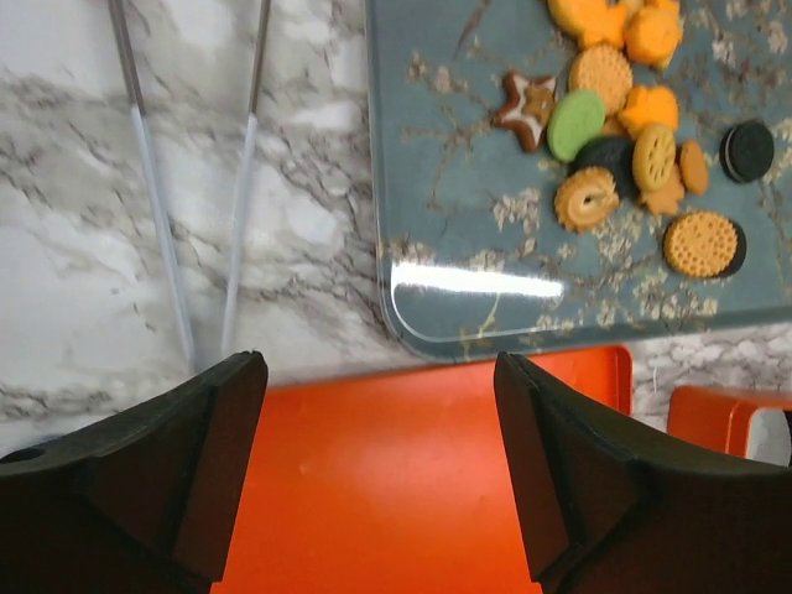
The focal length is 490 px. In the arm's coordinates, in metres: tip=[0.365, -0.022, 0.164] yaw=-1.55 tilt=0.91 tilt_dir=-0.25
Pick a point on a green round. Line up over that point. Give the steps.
Green round: pixel (578, 116)
Spot straight below the gripper: (306, 332)
Offset right in the image ≈ 0.166 m
Offset up in the image ≈ 0.136 m
Image right, in the arm's axes = (cos(yaw), sin(yaw)) = (cos(-1.55), sin(-1.55)) = (0.021, -1.000)
Image up, in the arm's axes = (-sin(yaw), cos(yaw)) = (1.000, 0.021)
Move = offset right × image right + offset up × image up = 0.166 × (0.021, -1.000) + 0.136 × (1.000, 0.021) = (0.139, -0.163) m
New position = tip + move = (0.365, -0.022) + (0.139, -0.163) = (0.504, -0.185) m
Length of the move = √(0.139² + (-0.163)²) = 0.214 m
Already lined up (within 0.02 m)? 0.214 ≥ 0.02, so no
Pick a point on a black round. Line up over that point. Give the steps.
Black round: pixel (746, 147)
Spot straight below the gripper: (306, 332)
Offset right in the image ≈ 0.335 m
Offset up in the image ≈ 0.138 m
Image right, in the arm's axes = (cos(yaw), sin(yaw)) = (cos(-1.55), sin(-1.55)) = (0.021, -1.000)
Image up, in the arm's axes = (-sin(yaw), cos(yaw)) = (1.000, 0.021)
Move = offset right × image right + offset up × image up = 0.335 × (0.021, -1.000) + 0.138 × (1.000, 0.021) = (0.145, -0.332) m
New position = tip + move = (0.365, -0.022) + (0.145, -0.332) = (0.510, -0.354) m
Length of the move = √(0.145² + (-0.332)²) = 0.362 m
Already lined up (within 0.02 m)? 0.362 ≥ 0.02, so no
